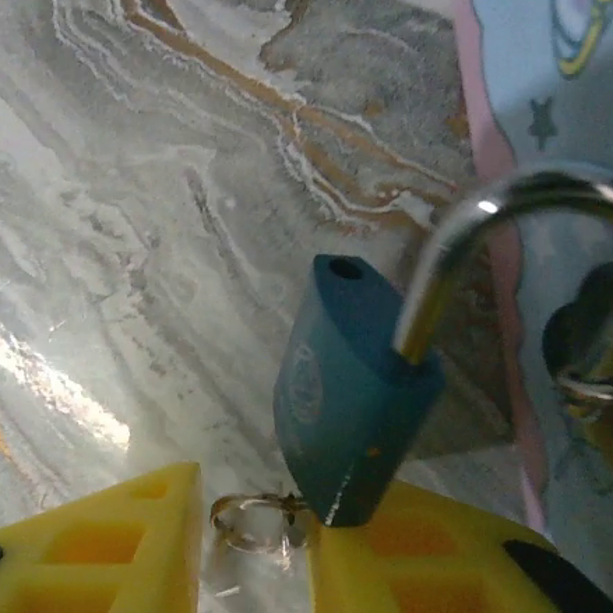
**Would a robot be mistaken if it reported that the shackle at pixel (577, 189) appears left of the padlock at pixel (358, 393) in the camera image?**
yes

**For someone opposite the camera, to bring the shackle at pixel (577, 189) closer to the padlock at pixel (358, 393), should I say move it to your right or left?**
right

